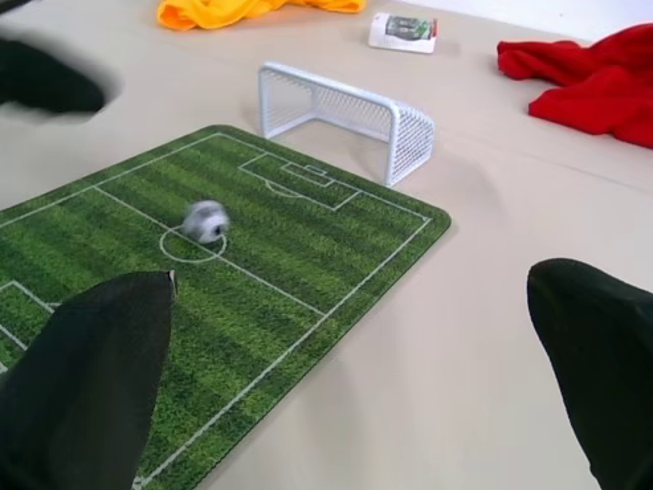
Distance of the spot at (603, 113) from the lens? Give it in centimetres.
42.9 cm.
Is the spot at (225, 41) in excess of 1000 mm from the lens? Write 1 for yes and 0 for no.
0
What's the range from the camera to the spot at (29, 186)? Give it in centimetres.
31.9 cm.
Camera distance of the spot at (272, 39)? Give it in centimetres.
60.5 cm.
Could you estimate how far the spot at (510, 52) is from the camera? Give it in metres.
0.550 m.
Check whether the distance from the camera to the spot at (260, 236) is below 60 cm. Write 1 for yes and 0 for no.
1
